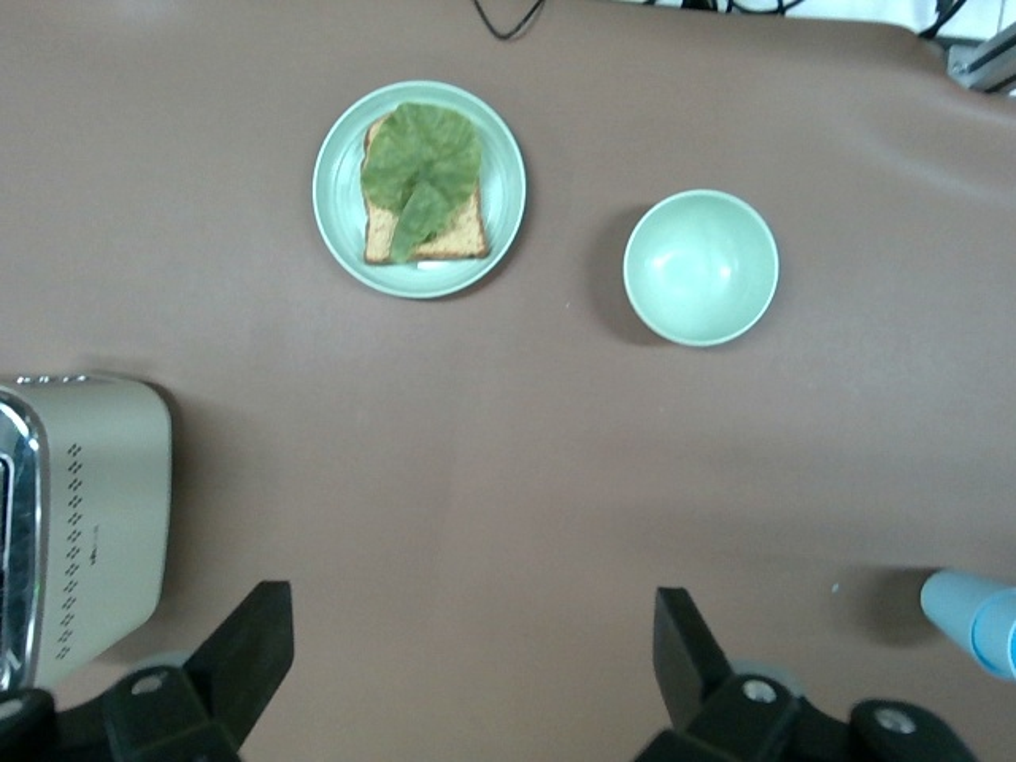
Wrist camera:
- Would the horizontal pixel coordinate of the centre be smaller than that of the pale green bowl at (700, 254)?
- Yes
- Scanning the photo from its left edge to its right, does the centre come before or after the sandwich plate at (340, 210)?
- After
